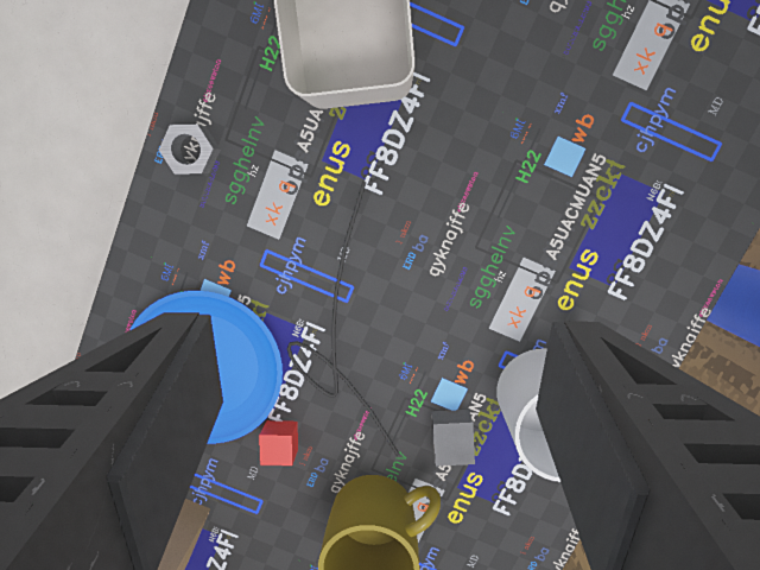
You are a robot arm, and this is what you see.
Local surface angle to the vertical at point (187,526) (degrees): 0 deg
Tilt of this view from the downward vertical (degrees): 12 deg
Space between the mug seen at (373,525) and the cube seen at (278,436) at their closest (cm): 5 centimetres
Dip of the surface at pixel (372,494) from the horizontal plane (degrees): 88 deg
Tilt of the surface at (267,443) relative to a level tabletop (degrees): 0 deg
